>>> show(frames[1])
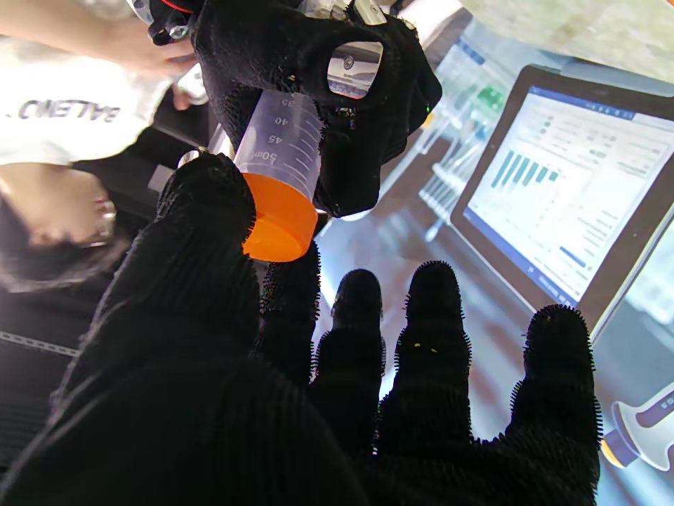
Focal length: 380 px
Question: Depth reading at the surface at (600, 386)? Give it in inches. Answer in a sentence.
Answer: From the lens, the surface at (600, 386) is about 20.4 inches away.

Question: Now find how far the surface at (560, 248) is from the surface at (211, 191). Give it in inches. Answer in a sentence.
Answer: The surface at (560, 248) lies at a distance from the surface at (211, 191) of about 26.0 inches.

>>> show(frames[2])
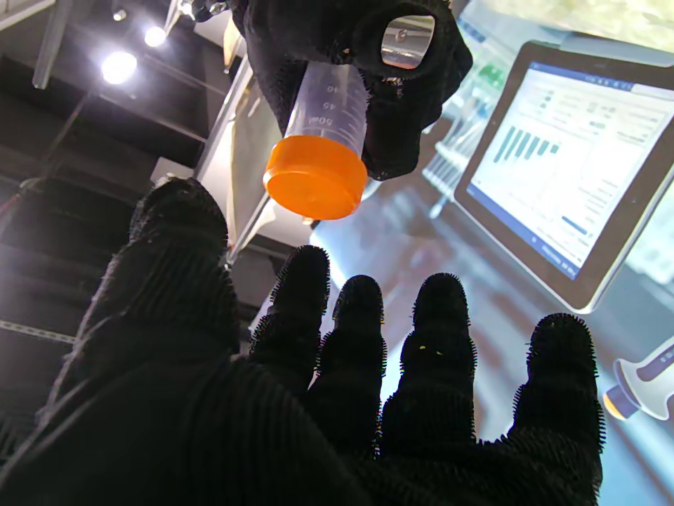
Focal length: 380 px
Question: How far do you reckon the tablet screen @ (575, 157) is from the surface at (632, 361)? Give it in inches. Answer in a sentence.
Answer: The Euclidean distance from the tablet screen @ (575, 157) to the surface at (632, 361) measures 13.3 inches.

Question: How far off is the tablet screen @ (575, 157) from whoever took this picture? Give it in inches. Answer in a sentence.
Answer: The estimated depth of the tablet screen @ (575, 157) from the camera is 25.9 inches.

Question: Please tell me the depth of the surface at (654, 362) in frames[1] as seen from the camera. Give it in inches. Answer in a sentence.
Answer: The surface at (654, 362) in frames[1] appears at a camera distance of 18.9 inches.

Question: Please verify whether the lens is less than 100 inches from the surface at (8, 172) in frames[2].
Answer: no

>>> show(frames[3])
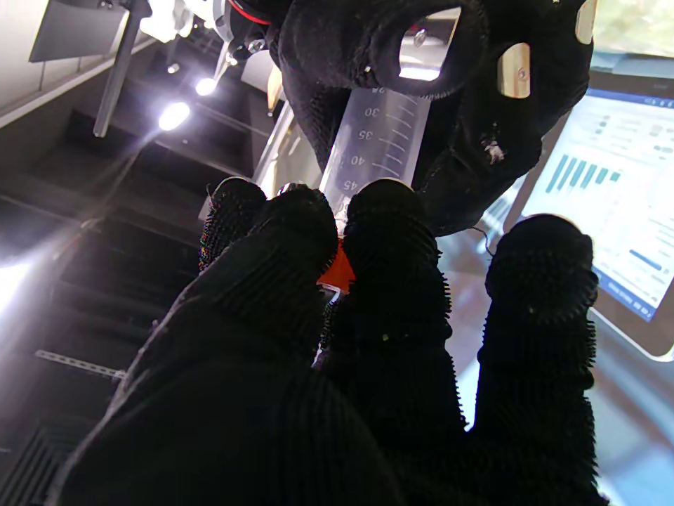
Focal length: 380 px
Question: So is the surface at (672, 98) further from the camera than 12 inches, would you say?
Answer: yes

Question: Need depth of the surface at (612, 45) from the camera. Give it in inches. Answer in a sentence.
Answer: The distance between the lens and the surface at (612, 45) is 23.2 inches.

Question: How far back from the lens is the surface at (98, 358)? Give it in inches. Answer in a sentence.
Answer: The surface at (98, 358) sits 110.6 inches from the camera.

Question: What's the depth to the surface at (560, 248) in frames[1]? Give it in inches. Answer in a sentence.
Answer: The camera is separated from the surface at (560, 248) in frames[1] by 24.5 inches.

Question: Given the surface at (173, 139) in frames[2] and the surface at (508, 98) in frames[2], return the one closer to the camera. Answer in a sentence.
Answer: Of the two, the surface at (173, 139) in frames[2] and the surface at (508, 98) in frames[2], the one nearest the camera is the surface at (508, 98) in frames[2].

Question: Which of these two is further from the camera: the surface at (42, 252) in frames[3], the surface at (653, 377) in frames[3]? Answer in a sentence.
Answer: Between the surface at (653, 377) in frames[3] and the surface at (42, 252) in frames[3], the one that lies farther from the camera is the surface at (42, 252) in frames[3].

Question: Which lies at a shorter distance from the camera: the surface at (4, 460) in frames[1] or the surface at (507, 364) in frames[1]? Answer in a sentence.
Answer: Between the surface at (507, 364) in frames[1] and the surface at (4, 460) in frames[1], the nearer to the camera turns out to be the surface at (507, 364) in frames[1].

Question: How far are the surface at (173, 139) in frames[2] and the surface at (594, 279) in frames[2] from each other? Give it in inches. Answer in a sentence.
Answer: The surface at (594, 279) in frames[2] lies at a distance from the surface at (173, 139) in frames[2] of about 188.5 inches.

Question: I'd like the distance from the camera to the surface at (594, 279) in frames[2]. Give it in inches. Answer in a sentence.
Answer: Along the camera's viewing axis, the surface at (594, 279) in frames[2] is 22.7 inches out.

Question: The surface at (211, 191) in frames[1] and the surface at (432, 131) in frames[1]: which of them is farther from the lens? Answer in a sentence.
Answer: For the surface at (211, 191) in frames[1] versus the surface at (432, 131) in frames[1], the deeper object is the surface at (432, 131) in frames[1].

